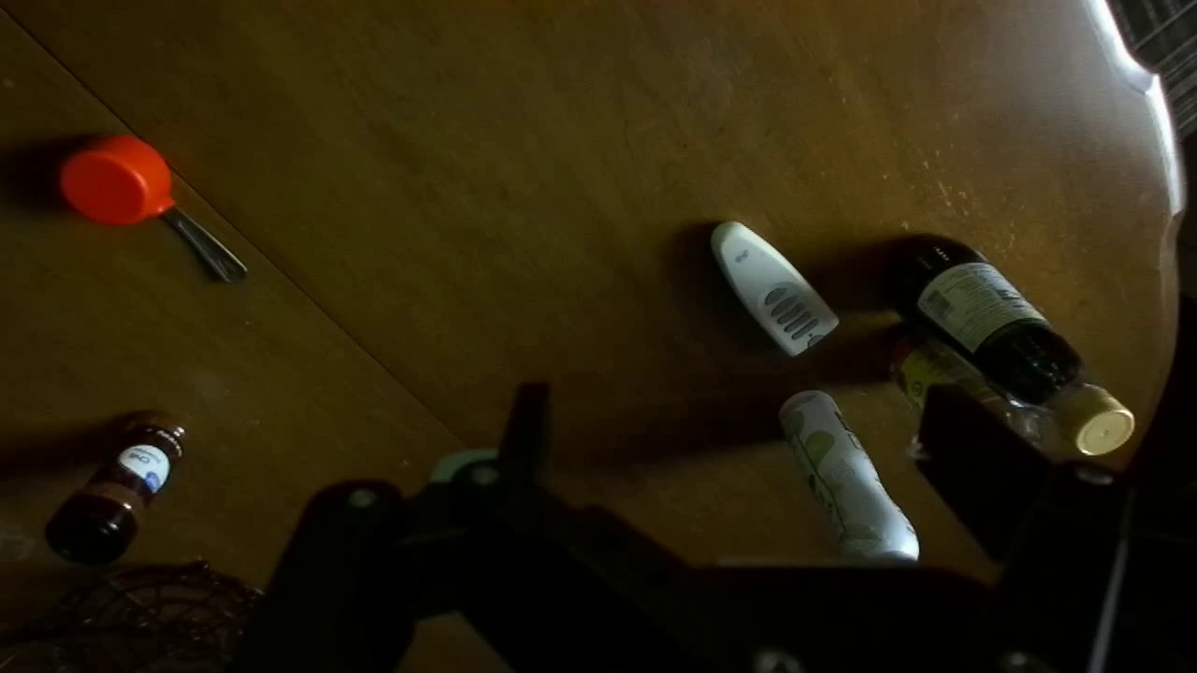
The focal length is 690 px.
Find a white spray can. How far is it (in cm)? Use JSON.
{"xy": [846, 477], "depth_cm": 52.5}
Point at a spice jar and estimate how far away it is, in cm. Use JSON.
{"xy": [117, 491], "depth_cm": 48.0}
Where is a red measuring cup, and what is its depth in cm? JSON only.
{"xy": [117, 180], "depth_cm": 42.9}
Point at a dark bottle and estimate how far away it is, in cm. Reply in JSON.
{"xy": [982, 313], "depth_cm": 45.3}
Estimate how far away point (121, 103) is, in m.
0.444
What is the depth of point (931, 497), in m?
0.703
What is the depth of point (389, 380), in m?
0.563
